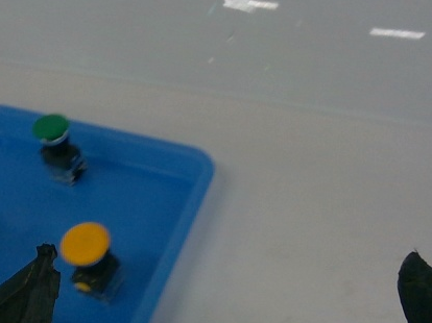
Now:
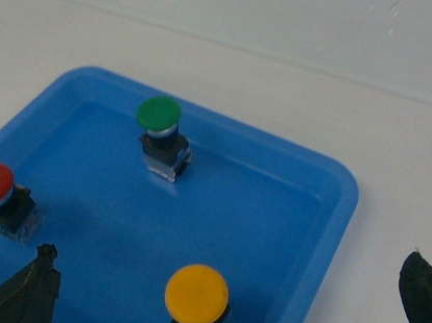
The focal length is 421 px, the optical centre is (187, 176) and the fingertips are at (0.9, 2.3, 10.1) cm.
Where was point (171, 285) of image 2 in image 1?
[65, 240]
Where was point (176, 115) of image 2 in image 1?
[65, 125]
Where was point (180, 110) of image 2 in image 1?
[68, 122]
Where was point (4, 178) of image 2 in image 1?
out of view
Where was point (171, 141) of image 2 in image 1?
[64, 147]
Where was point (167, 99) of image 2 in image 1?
[57, 115]
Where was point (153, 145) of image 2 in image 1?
[52, 155]
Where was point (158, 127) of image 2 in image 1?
[51, 136]
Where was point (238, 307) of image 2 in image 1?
[128, 264]
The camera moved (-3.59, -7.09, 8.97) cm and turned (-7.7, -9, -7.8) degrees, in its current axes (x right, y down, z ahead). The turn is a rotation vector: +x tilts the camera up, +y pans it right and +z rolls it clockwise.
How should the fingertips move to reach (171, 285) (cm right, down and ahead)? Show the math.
Same point in image 1: (65, 240)
Lens distortion: small
Without the rotation = (65, 240) rotated by (7.7, 9, 7.8) degrees = (131, 170)
Parallax in y = 170 - 285 = -115 px
Pixels from centre = 170 - 176 = -6 px
Depth = (focal length * move down - pixels from centre * move ahead) / parallax = (421 * (-7.09) - (-6) * 8.97) / (-115) = (-2984.89 - (-53.82)) / (-115) = -2931.07 / (-115) = 25.5 cm
Right of the camera = (x - centre x) * depth / focal length = (171 - 187) * 25.5 / 421 = -1.0 cm
Down from the camera = (y - centre y) * depth / focal length = (285 - 176) * 25.5 / 421 = 6.6 cm
Offset = (right, down, depth) - fingertips = (-1.0, 6.6, 25.5) - (0.9, 2.3, 10.1) = (-1.9, 4.3, 15.4) cm
Between the fingers? no
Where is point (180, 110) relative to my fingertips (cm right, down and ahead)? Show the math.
Same point in image 1: (68, 122)
Lens distortion: small
Without the rotation = (68, 122) rotated by (7.7, 9, 7.8) degrees = (147, 54)
Parallax in y = 54 - 110 = -56 px
Pixels from centre = 54 - 176 = -122 px
Depth = (focal length * move down - pixels from centre * move ahead) / parallax = (421 * (-7.09) - (-122) * 8.97) / (-56) = (-2984.89 - (-1094.34)) / (-56) = -1890.55 / (-56) = 33.8 cm
Right of the camera = (x - centre x) * depth / focal length = (180 - 187) * 33.8 / 421 = -0.6 cm
Down from the camera = (y - centre y) * depth / focal length = (110 - 176) * 33.8 / 421 = -5.3 cm
Offset = (right, down, depth) - fingertips = (-0.6, -5.3, 33.8) - (0.9, 2.3, 10.1) = (-1.5, -7.6, 23.7) cm
Between the fingers? no
